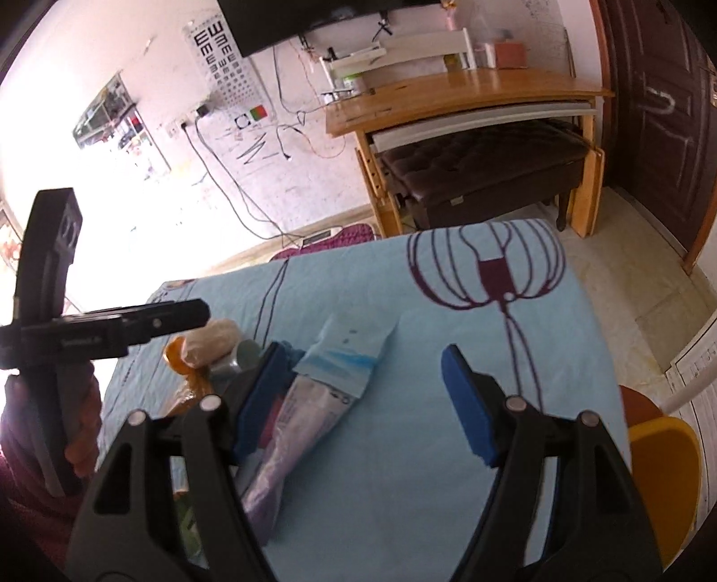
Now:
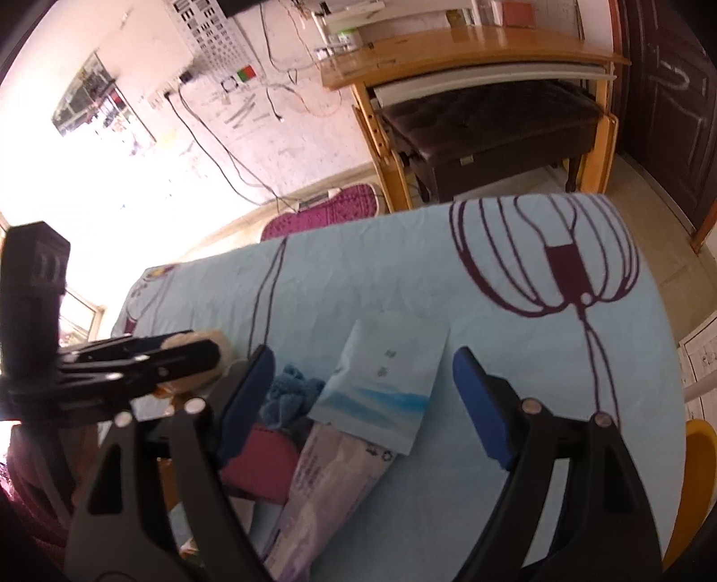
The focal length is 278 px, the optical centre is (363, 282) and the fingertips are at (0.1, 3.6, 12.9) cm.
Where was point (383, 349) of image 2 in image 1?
[349, 328]
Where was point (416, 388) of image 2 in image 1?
[368, 352]
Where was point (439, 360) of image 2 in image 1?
[387, 336]
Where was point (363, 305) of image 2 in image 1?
[339, 302]
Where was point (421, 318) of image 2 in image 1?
[378, 310]
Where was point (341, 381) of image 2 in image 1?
[317, 347]
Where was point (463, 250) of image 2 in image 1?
[413, 265]
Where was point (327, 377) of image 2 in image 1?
[309, 347]
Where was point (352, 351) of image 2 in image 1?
[327, 330]
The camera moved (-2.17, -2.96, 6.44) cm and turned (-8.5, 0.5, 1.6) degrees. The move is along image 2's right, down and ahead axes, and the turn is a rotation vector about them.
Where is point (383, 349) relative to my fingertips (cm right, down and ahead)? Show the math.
Match in image 1: (349, 328)
Lens distortion: small
Without the rotation = (349, 328) rotated by (8.5, -0.5, -1.6) degrees = (347, 287)
Shift in y = 287 - 349 = -62 px
Pixels from centre = 287 - 282 = 5 px
Depth = (focal length × move down - pixels from centre × move ahead) / shift = (278 × (-2.96) - 5 × 6.44) / (-62) = (-822.88 - 32.2) / (-62) = -855.08 / (-62) = 13.8 cm
Right of the camera = (x - centre x) × depth / focal length = (383 - 363) × 13.8 / 278 = 1.0 cm
Down from the camera = (y - centre y) × depth / focal length = (349 - 282) × 13.8 / 278 = 3.3 cm
From the fingertips = (right, down, depth) - fingertips = (1.0, 3.3, 13.8) - (0.1, 3.6, 12.9) = (0.9, -0.3, 0.9) cm
Between the fingers? maybe
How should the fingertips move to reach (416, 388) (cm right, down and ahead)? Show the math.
Match in image 1: (368, 352)
Lens distortion: small
Without the rotation = (368, 352) rotated by (8.5, -0.5, -1.6) degrees = (367, 309)
Shift in y = 309 - 388 = -79 px
Pixels from centre = 309 - 282 = 27 px
Depth = (focal length × move down - pixels from centre × move ahead) / shift = (278 × (-2.96) - 27 × 6.44) / (-79) = (-822.88 - 173.88) / (-79) = -996.76 / (-79) = 12.6 cm
Right of the camera ≈ 2.6 cm
Down from the camera ≈ 5.2 cm
From the fingertips = (right, down, depth) - fingertips = (2.6, 5.2, 12.6) - (0.1, 3.6, 12.9) = (2.5, 1.6, -0.3) cm
Between the fingers? maybe
